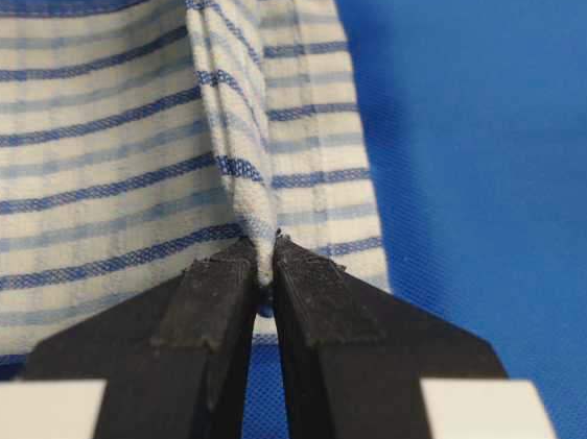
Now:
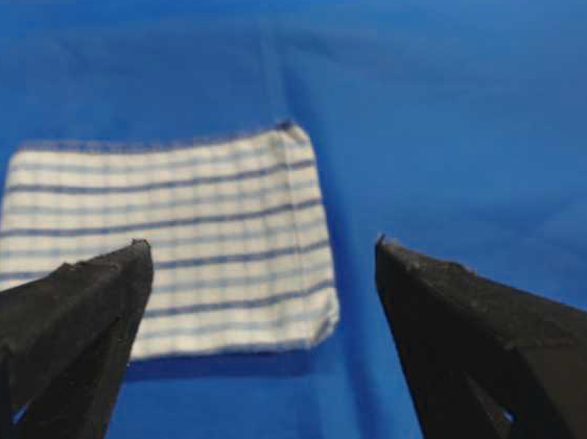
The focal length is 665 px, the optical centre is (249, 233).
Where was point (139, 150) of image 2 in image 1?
[71, 14]
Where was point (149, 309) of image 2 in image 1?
hidden
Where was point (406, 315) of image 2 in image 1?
on the gripper
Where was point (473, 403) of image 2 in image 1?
on the gripper
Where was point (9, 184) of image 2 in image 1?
out of view
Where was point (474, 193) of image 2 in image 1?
out of view
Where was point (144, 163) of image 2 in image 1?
[78, 34]
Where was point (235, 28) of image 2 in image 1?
out of view
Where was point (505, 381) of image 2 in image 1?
on the gripper
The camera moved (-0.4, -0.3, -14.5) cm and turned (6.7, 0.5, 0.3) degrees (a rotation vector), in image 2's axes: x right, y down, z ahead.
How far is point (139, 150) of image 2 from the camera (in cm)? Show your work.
Same point in image 1: (71, 14)
Lens distortion: small
Without the rotation = (71, 14) rotated by (-6.7, -0.5, -0.3) degrees = (69, 98)
Parallax in x = 69 − 139 = -70 px
Pixels from centre = 69 − 249 = -180 px
Depth = (focal length × move right − pixels from centre × move ahead) / parallax = (665 × (-0.4) − (-180) × (-14.5)) / (-70) = (-266 − 2610) / (-70) = -2876 / (-70) = 41.1 cm
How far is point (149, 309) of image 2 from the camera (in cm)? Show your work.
Same point in image 1: hidden, so can't triangulate
Depth ≈ 35.5 cm
